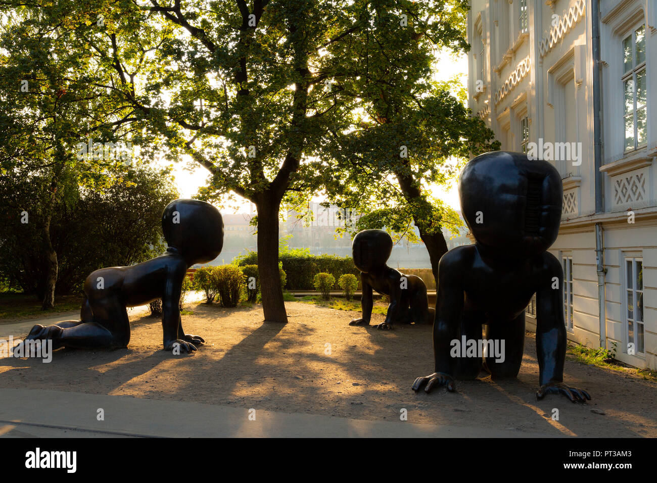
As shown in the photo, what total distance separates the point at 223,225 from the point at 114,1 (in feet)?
18.7

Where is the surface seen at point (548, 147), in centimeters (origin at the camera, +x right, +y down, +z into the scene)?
(466, -200, 1116)

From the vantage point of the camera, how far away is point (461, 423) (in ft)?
15.6

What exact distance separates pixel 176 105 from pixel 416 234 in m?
8.86

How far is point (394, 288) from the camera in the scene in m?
11.9

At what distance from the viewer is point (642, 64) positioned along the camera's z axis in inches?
304

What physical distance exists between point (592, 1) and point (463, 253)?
5.94m

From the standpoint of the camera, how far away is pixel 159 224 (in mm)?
18844

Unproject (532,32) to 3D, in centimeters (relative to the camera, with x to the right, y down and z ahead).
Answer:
(461, -473, 1187)

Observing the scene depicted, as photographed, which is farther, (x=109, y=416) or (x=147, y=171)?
(x=147, y=171)

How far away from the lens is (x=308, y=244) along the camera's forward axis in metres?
43.8

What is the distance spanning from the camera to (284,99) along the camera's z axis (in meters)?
11.2

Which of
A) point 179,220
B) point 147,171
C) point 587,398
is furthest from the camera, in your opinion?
point 147,171

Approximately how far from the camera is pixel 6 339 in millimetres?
10070

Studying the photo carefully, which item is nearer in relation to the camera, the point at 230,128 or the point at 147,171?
the point at 230,128

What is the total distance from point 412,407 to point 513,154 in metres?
2.75

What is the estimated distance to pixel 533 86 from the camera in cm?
1173

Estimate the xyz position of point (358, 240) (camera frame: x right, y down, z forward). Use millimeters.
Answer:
(673, -17, 11961)

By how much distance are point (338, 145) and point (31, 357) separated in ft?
20.7

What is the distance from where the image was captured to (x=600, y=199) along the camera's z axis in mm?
8781
